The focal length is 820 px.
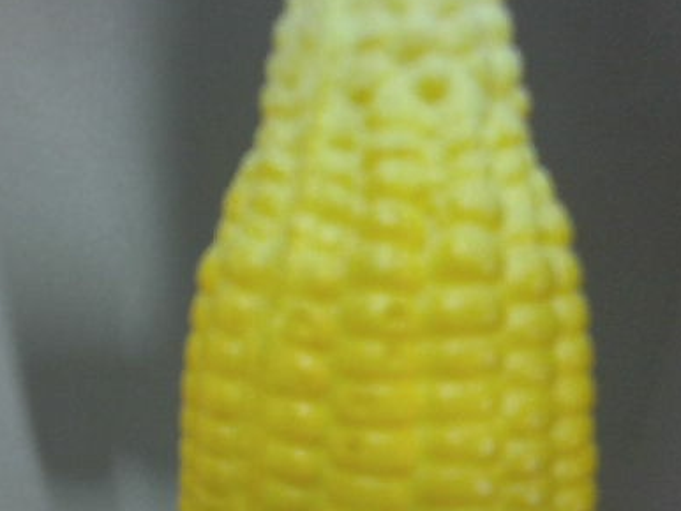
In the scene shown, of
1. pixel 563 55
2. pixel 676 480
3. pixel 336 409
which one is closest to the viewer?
pixel 336 409

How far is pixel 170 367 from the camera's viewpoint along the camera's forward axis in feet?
0.532

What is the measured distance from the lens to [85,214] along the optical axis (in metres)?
0.154

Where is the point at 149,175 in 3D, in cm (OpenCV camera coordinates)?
(-3.6, -1.5, 15.3)

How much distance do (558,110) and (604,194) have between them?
18 millimetres

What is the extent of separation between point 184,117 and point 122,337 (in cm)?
4.5

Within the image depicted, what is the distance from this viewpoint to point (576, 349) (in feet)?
0.335

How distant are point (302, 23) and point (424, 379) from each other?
0.150 ft

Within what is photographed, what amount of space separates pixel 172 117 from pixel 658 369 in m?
0.107

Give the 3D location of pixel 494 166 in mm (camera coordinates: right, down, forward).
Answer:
(18, -10, 98)

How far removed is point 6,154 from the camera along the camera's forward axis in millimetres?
151

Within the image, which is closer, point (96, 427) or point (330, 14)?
point (330, 14)

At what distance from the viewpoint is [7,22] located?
0.146 metres

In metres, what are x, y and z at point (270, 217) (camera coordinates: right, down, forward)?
(-0.008, -0.005, 0.097)

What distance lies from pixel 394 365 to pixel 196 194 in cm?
7.5

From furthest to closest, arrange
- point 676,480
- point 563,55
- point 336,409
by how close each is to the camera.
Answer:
point 676,480 → point 563,55 → point 336,409

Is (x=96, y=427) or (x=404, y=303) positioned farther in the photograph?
(x=96, y=427)

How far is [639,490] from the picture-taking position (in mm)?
174

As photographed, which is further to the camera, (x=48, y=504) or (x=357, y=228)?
(x=48, y=504)

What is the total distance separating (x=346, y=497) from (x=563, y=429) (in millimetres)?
28

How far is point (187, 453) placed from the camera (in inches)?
4.00

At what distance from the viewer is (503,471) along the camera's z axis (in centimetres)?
9.4

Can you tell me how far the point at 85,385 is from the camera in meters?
0.162
